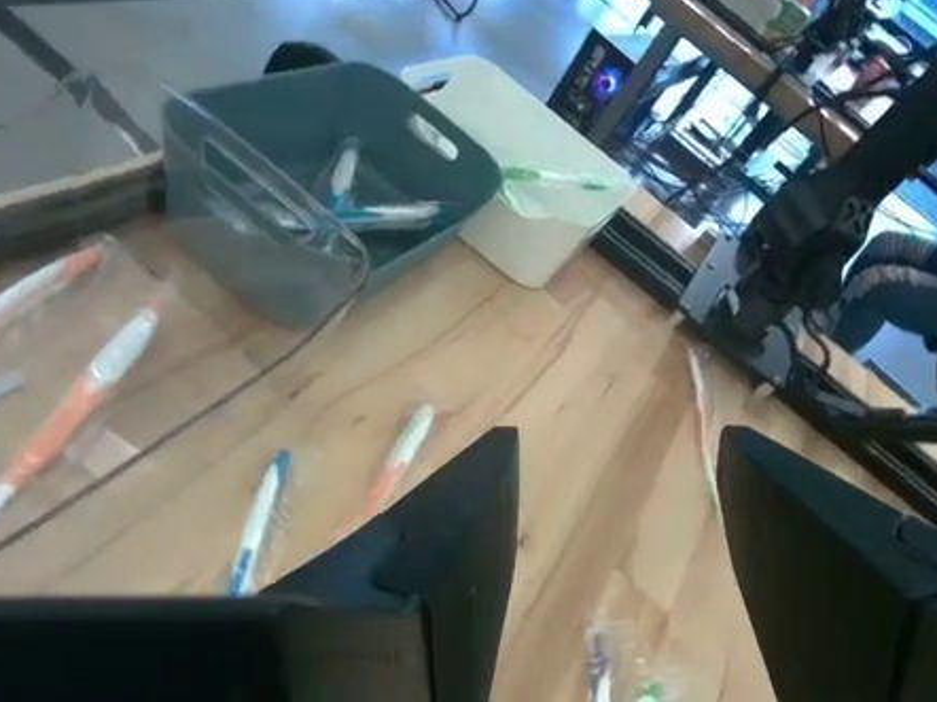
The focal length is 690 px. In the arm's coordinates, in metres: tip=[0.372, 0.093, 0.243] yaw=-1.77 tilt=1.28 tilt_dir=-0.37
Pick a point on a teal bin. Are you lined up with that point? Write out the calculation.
Teal bin: at (278, 107)
Where the gripper would land if lowered vertically: below the picture
Error right in the picture ≈ -0.134 m
Error up in the picture ≈ 0.366 m
Picture right, in the arm's axes = (cos(yaw), sin(yaw)) = (cos(-1.77), sin(-1.77)) = (-0.198, -0.980)
Picture up, in the arm's axes = (-sin(yaw), cos(yaw)) = (0.980, -0.198)
Move = error right · picture right + error up · picture up = -0.134 · (-0.198, -0.980) + 0.366 · (0.980, -0.198) = (0.385, 0.059) m
Target = tip + move = (0.372, 0.093) + (0.385, 0.059) = (0.757, 0.152) m
Distance to move = √(0.385² + 0.059²) = 0.389 m
Lined up (within 0.02 m)? 0.389 ≥ 0.02, so no
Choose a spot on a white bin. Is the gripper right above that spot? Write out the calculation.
White bin: at (528, 234)
Where the gripper would land if lowered vertically: below the picture
Error right in the picture ≈ 0.060 m
Error up in the picture ≈ 0.387 m
Picture right, in the arm's axes = (cos(yaw), sin(yaw)) = (cos(-1.77), sin(-1.77)) = (-0.198, -0.980)
Picture up, in the arm's axes = (-sin(yaw), cos(yaw)) = (0.980, -0.198)
Move = error right · picture right + error up · picture up = 0.060 · (-0.198, -0.980) + 0.387 · (0.980, -0.198) = (0.367, -0.135) m
Target = tip + move = (0.372, 0.093) + (0.367, -0.135) = (0.739, -0.042) m
Distance to move = √(0.367² + (-0.135)²) = 0.391 m
Lined up (within 0.02 m)? 0.391 ≥ 0.02, so no
